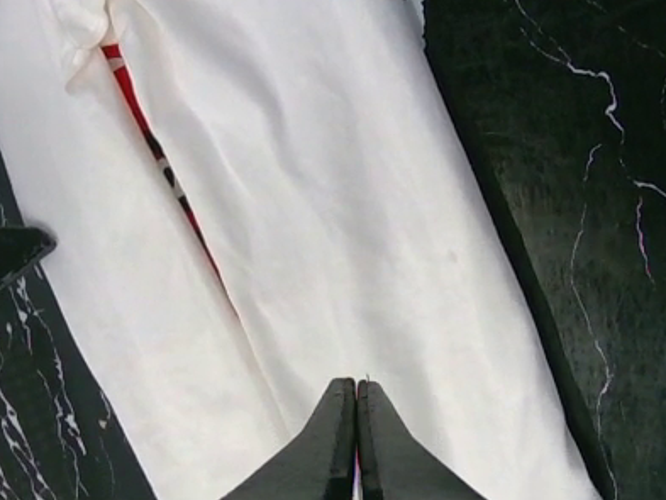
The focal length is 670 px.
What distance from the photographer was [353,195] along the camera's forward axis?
0.248m

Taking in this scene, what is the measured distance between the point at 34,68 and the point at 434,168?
204 mm

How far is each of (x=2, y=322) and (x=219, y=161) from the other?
22.5 centimetres

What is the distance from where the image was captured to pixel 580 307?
8.51 inches

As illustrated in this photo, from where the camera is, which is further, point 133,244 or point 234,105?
point 133,244

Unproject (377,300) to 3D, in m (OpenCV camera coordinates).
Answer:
(0.017, 0.020, 0.255)

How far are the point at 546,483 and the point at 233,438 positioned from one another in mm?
155

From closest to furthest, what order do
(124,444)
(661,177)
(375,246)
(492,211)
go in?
(661,177), (492,211), (375,246), (124,444)

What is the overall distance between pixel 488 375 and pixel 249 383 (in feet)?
0.384

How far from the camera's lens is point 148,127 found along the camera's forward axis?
30.0 centimetres

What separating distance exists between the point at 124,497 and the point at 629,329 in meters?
0.313

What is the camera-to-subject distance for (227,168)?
280mm

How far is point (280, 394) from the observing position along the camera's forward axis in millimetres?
293

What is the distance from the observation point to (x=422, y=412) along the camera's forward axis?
10.11 inches

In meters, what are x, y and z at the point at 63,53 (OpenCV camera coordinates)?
(-0.115, -0.084, 0.297)

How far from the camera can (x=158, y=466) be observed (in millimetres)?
361

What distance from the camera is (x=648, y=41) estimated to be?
0.189 m

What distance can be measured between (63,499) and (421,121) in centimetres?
35.8

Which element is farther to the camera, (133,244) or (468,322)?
(133,244)

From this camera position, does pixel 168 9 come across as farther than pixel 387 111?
Yes

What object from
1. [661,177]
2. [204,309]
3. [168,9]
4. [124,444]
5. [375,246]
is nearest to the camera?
[661,177]

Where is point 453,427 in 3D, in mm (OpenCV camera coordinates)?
(47, 69, 252)

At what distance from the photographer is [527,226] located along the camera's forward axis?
0.220 meters
